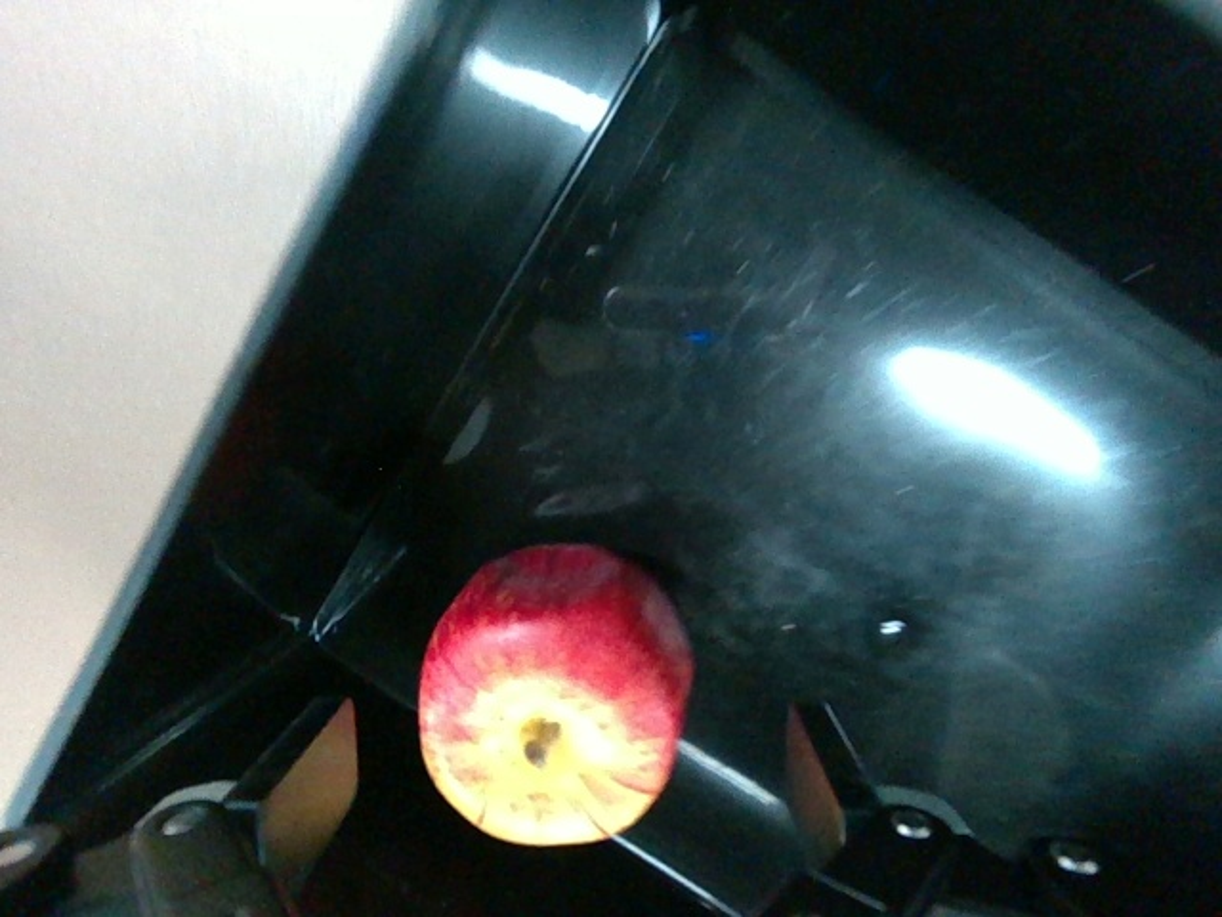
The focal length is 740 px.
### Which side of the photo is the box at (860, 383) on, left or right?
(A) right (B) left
A

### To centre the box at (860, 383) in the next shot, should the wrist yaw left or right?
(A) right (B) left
A

